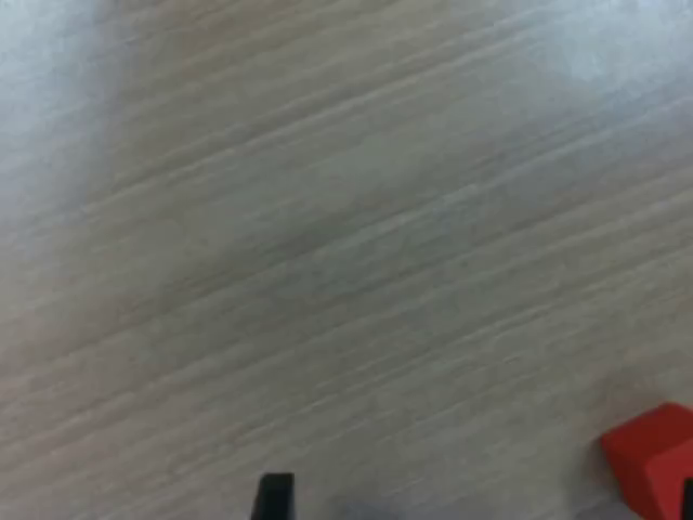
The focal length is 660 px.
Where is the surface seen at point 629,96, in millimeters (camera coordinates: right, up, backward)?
(85, 49, -200)

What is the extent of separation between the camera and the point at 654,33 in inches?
7.87

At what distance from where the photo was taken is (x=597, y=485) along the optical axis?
0.205 metres

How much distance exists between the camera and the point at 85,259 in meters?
0.190

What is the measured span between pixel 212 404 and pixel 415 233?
7.8cm

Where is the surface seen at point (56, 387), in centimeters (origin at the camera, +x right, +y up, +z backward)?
(-8.3, -3.6, -19.1)

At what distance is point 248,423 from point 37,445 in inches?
2.36

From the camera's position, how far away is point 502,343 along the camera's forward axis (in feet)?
0.658

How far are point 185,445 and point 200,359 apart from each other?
0.026 m

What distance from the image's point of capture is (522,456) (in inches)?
7.97

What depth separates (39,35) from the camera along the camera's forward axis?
0.187 meters

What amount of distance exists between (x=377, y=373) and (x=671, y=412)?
0.087 m

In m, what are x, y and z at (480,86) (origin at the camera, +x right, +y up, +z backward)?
(0.040, 0.052, -0.197)

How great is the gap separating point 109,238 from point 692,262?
0.174 metres

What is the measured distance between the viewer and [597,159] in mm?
200

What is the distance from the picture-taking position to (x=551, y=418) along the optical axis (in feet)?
0.665

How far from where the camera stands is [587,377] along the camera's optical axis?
20.3cm
